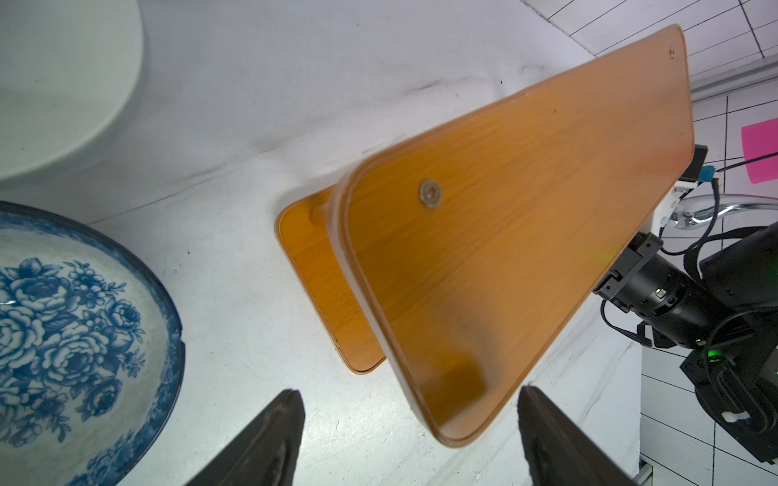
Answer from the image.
**I need the offset from my fingertips to the white bowl @ (79, 105) along my own left/right, up/down and forward/back axes.
A: 0.166 m left, 0.084 m down, 0.093 m forward
B: 0.166 m left, 0.084 m up, 0.093 m forward
C: 0.166 m right, 0.084 m down, 0.093 m forward
D: 0.166 m right, 0.084 m up, 0.093 m forward**
B

**is the blue patterned bowl @ (90, 325) on the gripper's right side
A: No
B: Yes**
A

**Please estimate how far the blue patterned bowl @ (90, 325) lies ahead of the gripper tips along its pointing axis.
A: 0.043 m
B: 0.028 m**
A

